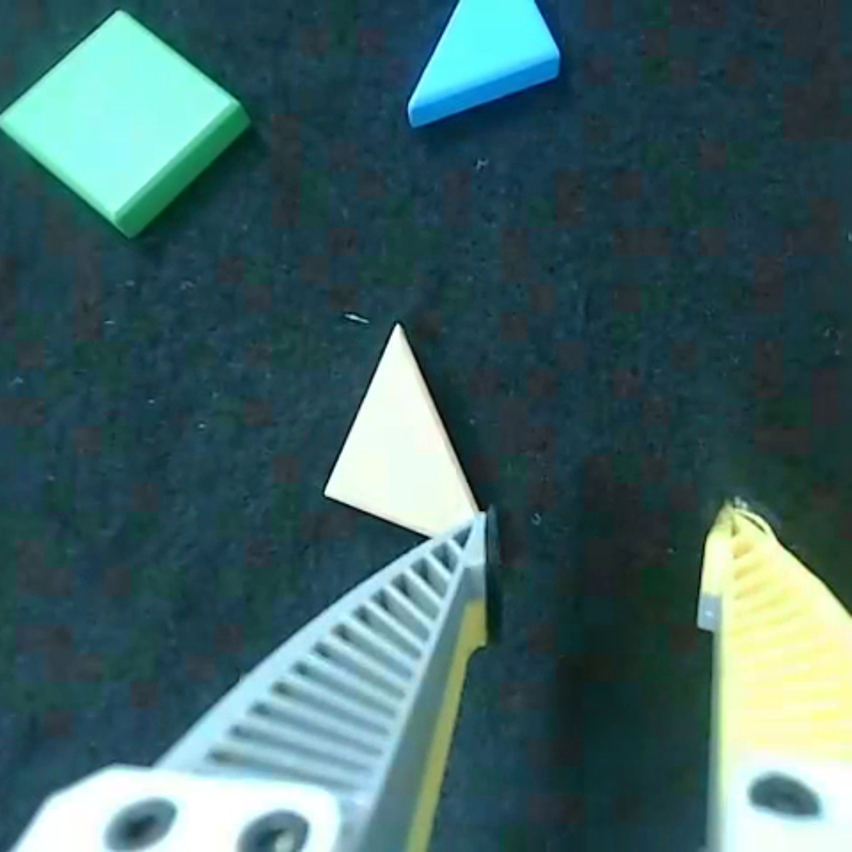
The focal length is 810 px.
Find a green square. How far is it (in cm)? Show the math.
Position in the image: (123, 119)
Opposite edges: (63, 58), (188, 184)
Span in pixels = sqrt((188 - 63)^2 + (184 - 58)^2) = 177 px
Actual span ≈ 3.6 cm
Depth = focal length * actual span / span in pixels = 810 * 3.6 / 177 = 16.5 cm
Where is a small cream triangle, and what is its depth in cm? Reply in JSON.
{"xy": [396, 471], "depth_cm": 14.7}
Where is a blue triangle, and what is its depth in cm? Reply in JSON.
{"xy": [497, 52], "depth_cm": 16.9}
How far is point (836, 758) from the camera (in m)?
0.08
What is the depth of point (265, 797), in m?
0.07
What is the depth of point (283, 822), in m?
0.07
